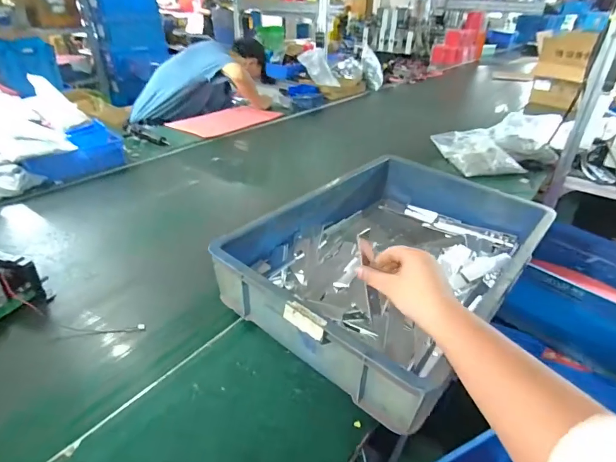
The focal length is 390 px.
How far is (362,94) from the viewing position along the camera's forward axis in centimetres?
241.5

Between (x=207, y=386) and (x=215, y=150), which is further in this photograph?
(x=215, y=150)

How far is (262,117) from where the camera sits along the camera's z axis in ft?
6.25

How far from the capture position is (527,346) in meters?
1.34

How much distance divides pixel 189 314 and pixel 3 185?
2.598 ft

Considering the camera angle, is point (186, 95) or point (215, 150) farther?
point (186, 95)

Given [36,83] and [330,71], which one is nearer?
[36,83]

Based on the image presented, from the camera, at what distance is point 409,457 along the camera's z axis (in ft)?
3.70

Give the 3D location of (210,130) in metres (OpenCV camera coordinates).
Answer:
(-0.439, -0.453, 1.741)

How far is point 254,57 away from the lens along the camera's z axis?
2114mm

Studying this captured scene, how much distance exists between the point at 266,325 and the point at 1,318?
46.8 cm

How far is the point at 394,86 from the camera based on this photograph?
265.5 centimetres

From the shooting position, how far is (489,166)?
1.35m

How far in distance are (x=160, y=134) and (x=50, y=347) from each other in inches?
41.38

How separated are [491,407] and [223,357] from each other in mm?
394

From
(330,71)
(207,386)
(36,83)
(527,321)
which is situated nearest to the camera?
(207,386)

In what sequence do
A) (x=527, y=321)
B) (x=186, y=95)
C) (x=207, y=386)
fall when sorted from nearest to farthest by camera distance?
(x=207, y=386) < (x=527, y=321) < (x=186, y=95)

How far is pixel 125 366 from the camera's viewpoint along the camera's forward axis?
2.025ft

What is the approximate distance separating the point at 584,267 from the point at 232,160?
138.7 centimetres

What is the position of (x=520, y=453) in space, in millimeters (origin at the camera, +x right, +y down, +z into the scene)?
(205, 214, 373)

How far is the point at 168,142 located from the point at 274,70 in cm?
149.5

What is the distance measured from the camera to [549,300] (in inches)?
48.54

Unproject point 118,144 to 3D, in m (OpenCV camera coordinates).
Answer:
(-0.635, -0.289, 1.295)
